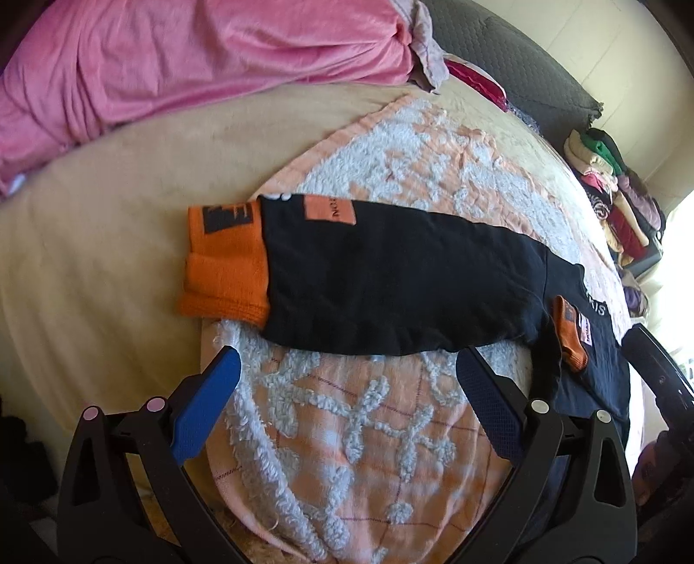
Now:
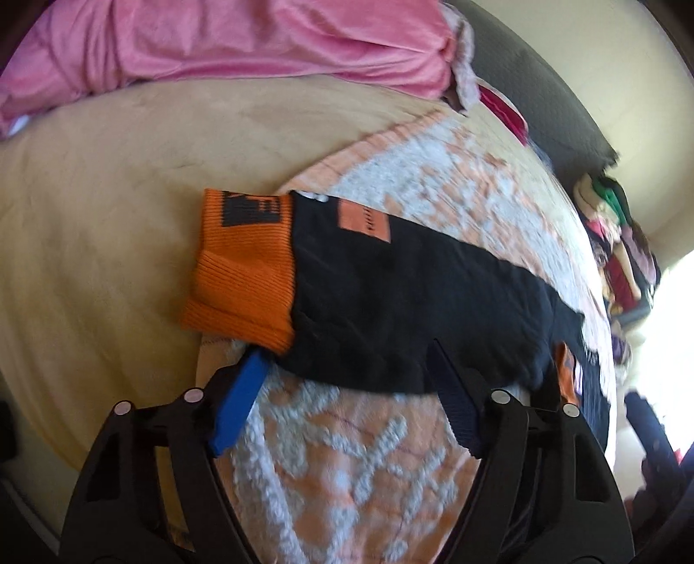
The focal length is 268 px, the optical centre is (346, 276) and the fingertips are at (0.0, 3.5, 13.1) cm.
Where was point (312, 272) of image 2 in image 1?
[283, 259]
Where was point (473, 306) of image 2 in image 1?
[448, 270]
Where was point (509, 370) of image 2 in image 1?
[493, 326]
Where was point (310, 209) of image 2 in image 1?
[277, 208]
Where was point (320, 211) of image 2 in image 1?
[287, 208]
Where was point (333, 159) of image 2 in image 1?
[298, 161]
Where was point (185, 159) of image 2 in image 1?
[169, 186]
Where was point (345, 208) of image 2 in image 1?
[310, 201]
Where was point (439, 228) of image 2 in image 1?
[407, 204]
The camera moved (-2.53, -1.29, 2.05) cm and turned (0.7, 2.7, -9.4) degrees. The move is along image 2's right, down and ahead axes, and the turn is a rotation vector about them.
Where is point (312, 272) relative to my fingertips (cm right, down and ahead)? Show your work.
In image 1: (283, 259)
Lens distortion: small
With the camera's turn undone = (283, 259) rotated by (-0.7, -2.7, 9.4) degrees = (273, 251)
Disparity in x = 273 - 312 = -39 px
Pixels from centre = 273 - 346 = -73 px
Depth = (focal length · move right - pixels from centre · move ahead) / disparity = (268 · (-2.53) - (-73) · 2.05) / (-39) = (-678.04 - (-149.65)) / (-39) = -528.39 / (-39) = 13.5 cm
Right of the camera = (x - centre x) · depth / focal length = (312 - 346) · 13.5 / 268 = -1.7 cm
Down from the camera = (y - centre y) · depth / focal length = (272 - 276) · 13.5 / 268 = -0.2 cm
From the fingertips = (right, down, depth) - fingertips = (-1.7, -0.2, 13.5) - (0.0, 3.5, 13.1) = (-1.7, -3.7, 0.4) cm
Is that point where the fingertips would close? no
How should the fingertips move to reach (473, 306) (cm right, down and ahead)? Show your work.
In image 1: (448, 270)
Lens distortion: too large to triangulate
Depth by eye ≈ 19.2 cm
Right of the camera ≈ 10.0 cm
Down from the camera ≈ 2.3 cm
From the fingertips = (right, down, depth) - fingertips = (10.0, 2.3, 19.2) - (0.0, 3.5, 13.1) = (10.0, -1.2, 6.1) cm
Is that point where the fingertips would close? no
